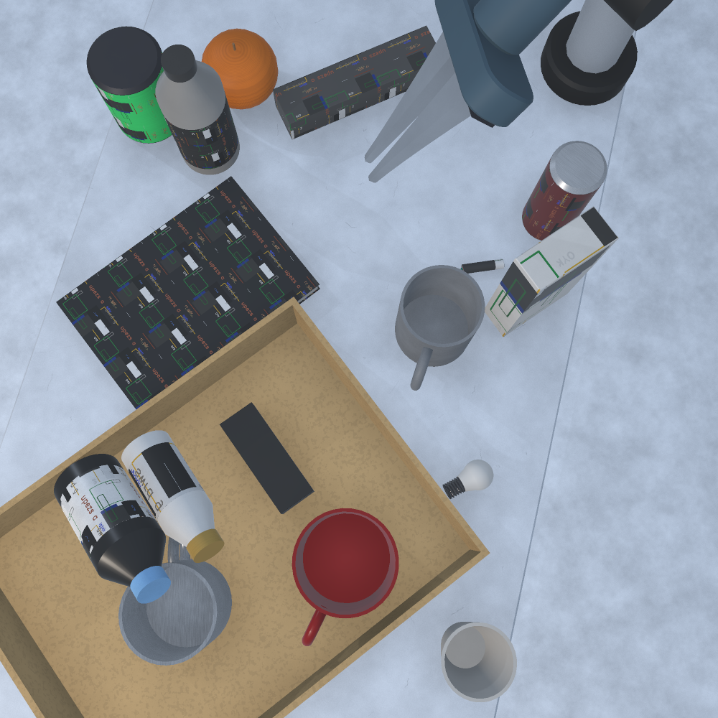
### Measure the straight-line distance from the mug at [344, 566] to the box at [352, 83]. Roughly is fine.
502 mm.

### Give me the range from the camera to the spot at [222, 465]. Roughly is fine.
818 mm.

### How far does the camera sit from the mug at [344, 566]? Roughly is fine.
795 mm.

